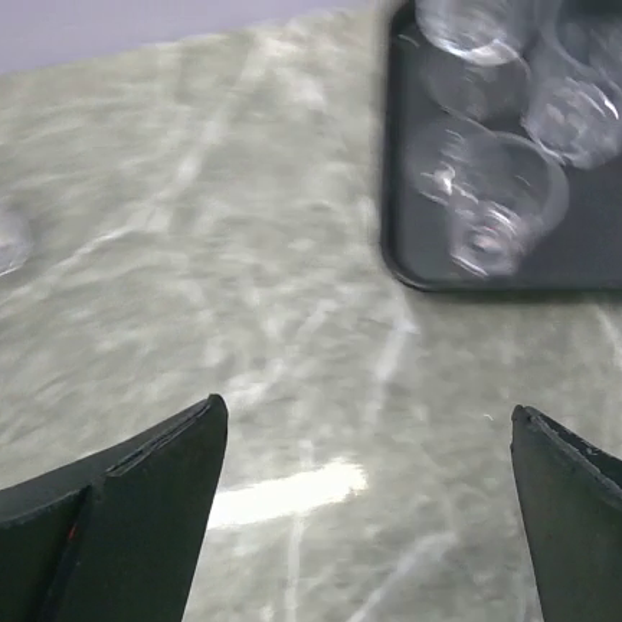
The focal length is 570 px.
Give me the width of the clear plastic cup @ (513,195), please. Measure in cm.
roughly 6.9 centimetres
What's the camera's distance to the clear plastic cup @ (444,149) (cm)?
Somewhere near 39.1 centimetres.
